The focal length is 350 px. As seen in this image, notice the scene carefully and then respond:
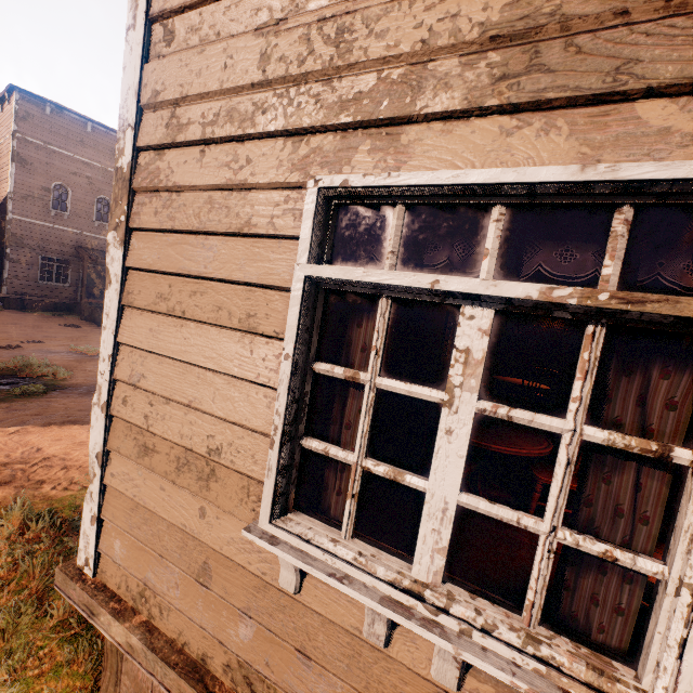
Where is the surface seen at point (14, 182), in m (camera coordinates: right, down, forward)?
(-16.79, -8.30, 17.53)

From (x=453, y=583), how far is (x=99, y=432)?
2044 mm

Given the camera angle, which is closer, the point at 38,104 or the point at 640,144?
the point at 640,144

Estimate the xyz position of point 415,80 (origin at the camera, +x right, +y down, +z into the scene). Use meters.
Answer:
(0.24, -0.93, 1.21)

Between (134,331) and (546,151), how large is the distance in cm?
204

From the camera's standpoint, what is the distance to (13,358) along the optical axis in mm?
9523

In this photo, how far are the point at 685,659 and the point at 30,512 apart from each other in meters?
5.23

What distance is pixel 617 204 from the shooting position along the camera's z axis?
999 mm

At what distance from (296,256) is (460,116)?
761 millimetres

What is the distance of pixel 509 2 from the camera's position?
1.06 meters

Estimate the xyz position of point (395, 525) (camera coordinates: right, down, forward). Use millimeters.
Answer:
(458, 1668, 3225)

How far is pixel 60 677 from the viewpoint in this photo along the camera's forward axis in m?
2.45

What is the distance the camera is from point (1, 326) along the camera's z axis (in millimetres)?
14508

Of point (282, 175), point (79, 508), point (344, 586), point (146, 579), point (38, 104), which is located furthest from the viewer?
point (38, 104)

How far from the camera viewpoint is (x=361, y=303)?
4.88 ft

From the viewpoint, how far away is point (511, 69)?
107 centimetres

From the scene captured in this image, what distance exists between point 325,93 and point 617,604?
208cm

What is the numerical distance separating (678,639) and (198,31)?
2.90 metres

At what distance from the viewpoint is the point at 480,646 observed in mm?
1084

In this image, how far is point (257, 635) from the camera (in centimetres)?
157

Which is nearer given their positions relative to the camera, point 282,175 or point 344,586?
point 344,586

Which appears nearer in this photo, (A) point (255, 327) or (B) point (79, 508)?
(A) point (255, 327)

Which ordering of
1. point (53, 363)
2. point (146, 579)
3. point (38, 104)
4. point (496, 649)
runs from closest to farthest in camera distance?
point (496, 649)
point (146, 579)
point (53, 363)
point (38, 104)
